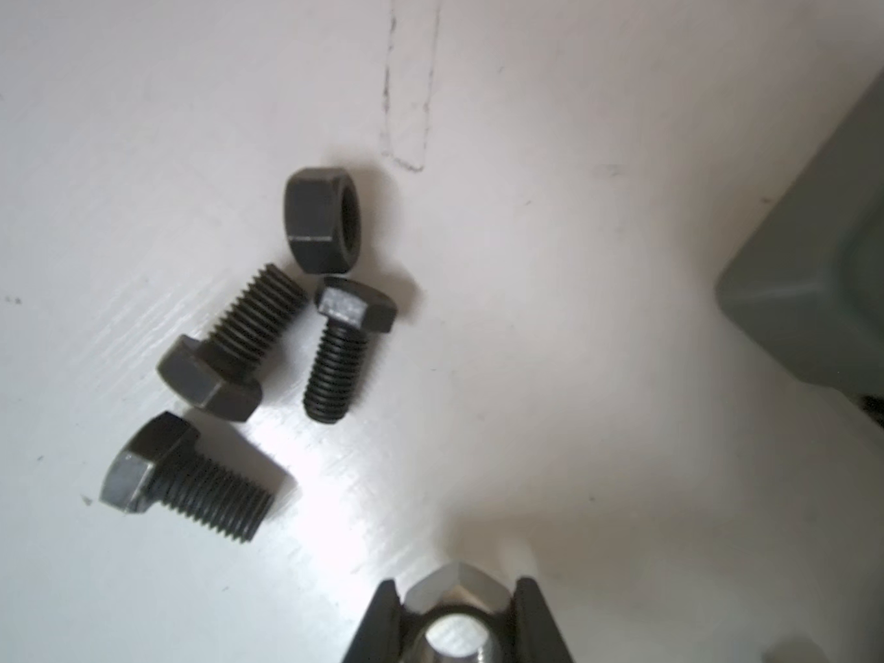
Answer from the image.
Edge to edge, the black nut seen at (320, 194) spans 1.8 cm.
